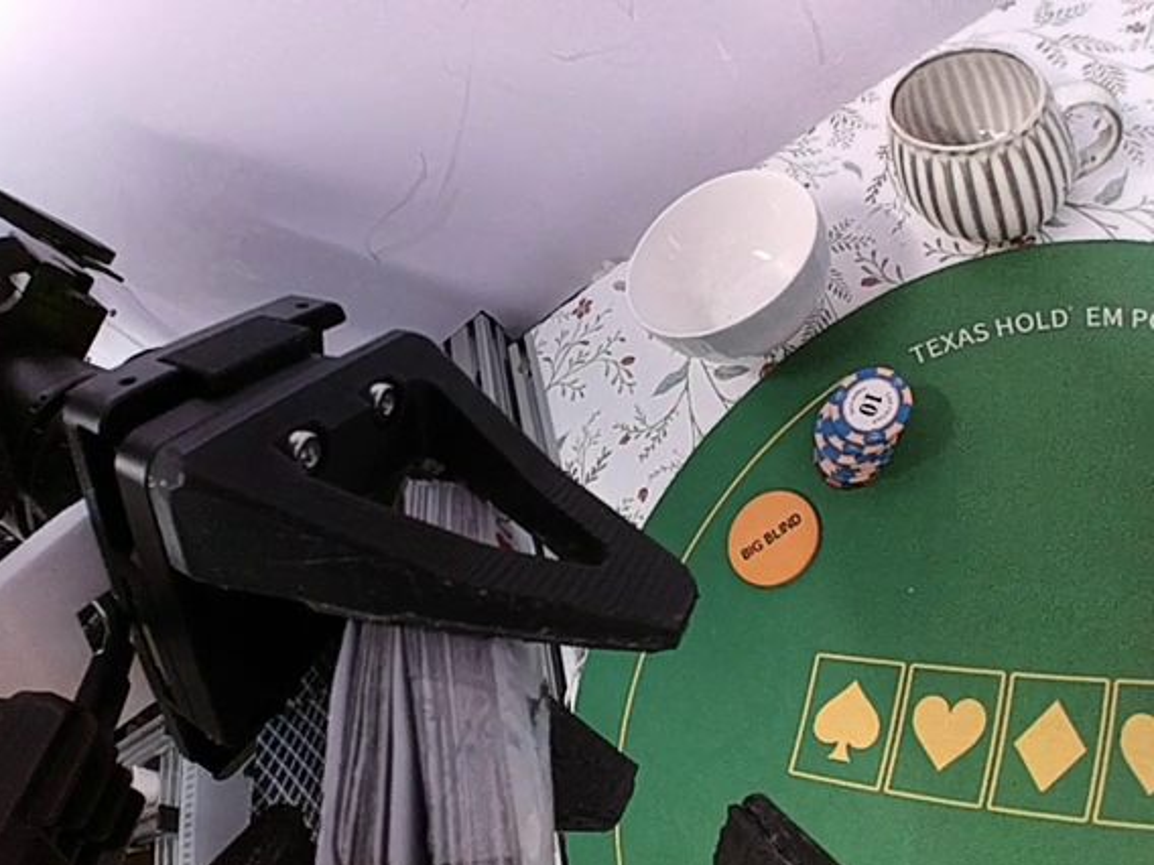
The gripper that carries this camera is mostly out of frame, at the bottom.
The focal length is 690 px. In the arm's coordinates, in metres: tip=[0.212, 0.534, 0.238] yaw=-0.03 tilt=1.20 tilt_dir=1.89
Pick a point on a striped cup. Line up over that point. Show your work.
Striped cup: pixel (988, 161)
Going straight down, the gripper lands at: (516, 838)
Error right in the image ≈ 0.163 m
Error up in the image ≈ 0.242 m
Image right, in the arm's axes = (cos(yaw), sin(yaw)) = (cos(-0.03), sin(-0.03)) = (1.000, -0.030)
Image up, in the arm's axes = (-sin(yaw), cos(yaw)) = (0.030, 1.000)
Move = error right · image right + error up · image up = 0.163 · (1.000, -0.030) + 0.242 · (0.030, 1.000) = (0.170, 0.237) m
Target = tip + move = (0.212, 0.534) + (0.170, 0.237) = (0.382, 0.771) m
Length of the move = √(0.170² + 0.237²) = 0.292 m
Lined up already (within 0.02 m)? 0.292 ≥ 0.02, so no
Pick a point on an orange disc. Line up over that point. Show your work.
Orange disc: pixel (777, 526)
Going straight down, the gripper lands at: (516, 838)
Error right in the image ≈ -0.013 m (as if seen from straight overhead; perspective puts the point's pixel right of the landing spot)
Error up in the image ≈ 0.158 m
Image right, in the arm's axes = (cos(yaw), sin(yaw)) = (cos(-0.03), sin(-0.03)) = (1.000, -0.030)
Image up, in the arm's axes = (-sin(yaw), cos(yaw)) = (0.030, 1.000)
Move = error right · image right + error up · image up = -0.013 · (1.000, -0.030) + 0.158 · (0.030, 1.000) = (-0.008, 0.158) m
Target = tip + move = (0.212, 0.534) + (-0.008, 0.158) = (0.204, 0.692) m
Length of the move = √((-0.008)² + 0.158²) = 0.158 m
Lined up already (within 0.02 m)? 0.158 ≥ 0.02, so no
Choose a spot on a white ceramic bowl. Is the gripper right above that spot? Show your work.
White ceramic bowl: pixel (728, 275)
Going straight down, the gripper lands at: (516, 838)
Error right in the image ≈ 0.012 m
Error up in the image ≈ 0.307 m
Image right, in the arm's axes = (cos(yaw), sin(yaw)) = (cos(-0.03), sin(-0.03)) = (1.000, -0.030)
Image up, in the arm's axes = (-sin(yaw), cos(yaw)) = (0.030, 1.000)
Move = error right · image right + error up · image up = 0.012 · (1.000, -0.030) + 0.307 · (0.030, 1.000) = (0.021, 0.307) m
Target = tip + move = (0.212, 0.534) + (0.021, 0.307) = (0.233, 0.841) m
Length of the move = √(0.021² + 0.307²) = 0.308 m
Lined up (within 0.02 m)? 0.308 ≥ 0.02, so no
